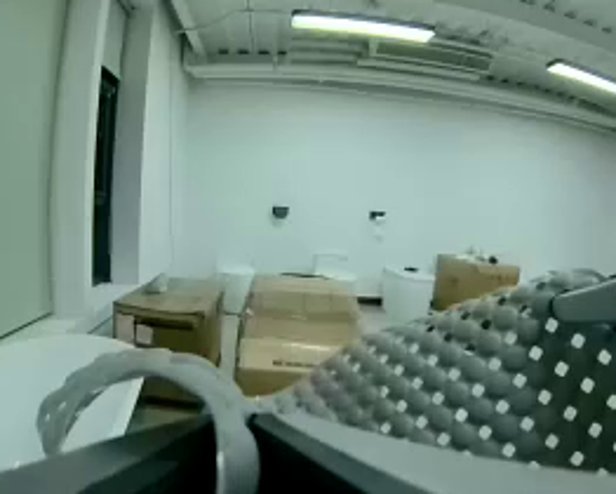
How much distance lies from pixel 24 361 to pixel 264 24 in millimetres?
3245

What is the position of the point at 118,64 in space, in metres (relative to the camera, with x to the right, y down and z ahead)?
(-1.305, -1.319, 2.125)

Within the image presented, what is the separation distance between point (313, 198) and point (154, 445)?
144.07 inches

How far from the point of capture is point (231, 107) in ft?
11.521

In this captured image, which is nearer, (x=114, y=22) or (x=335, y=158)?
(x=114, y=22)

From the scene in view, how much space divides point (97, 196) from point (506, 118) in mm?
4276

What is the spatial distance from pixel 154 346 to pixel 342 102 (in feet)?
10.245

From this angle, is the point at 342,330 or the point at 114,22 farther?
the point at 114,22

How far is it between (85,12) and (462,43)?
3.082 meters

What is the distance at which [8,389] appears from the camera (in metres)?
0.824

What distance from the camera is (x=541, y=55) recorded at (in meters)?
3.078

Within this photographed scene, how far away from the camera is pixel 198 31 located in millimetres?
2867

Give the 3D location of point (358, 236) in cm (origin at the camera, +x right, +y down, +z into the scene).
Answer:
(53.2, -10.9, 377.1)

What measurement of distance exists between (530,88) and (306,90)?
2653mm

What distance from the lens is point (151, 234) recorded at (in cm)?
252.5

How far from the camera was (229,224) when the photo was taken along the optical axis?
358.9 cm

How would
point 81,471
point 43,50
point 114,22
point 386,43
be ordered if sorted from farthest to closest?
1. point 386,43
2. point 114,22
3. point 43,50
4. point 81,471

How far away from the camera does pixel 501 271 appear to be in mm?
3295

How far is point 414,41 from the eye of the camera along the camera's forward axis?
3088 mm

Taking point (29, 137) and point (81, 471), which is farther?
point (29, 137)

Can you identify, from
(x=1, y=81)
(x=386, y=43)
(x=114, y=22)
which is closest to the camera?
(x=1, y=81)

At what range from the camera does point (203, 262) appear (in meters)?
3.556

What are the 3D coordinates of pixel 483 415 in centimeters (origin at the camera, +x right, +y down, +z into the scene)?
(18.3, 17.0, 34.1)
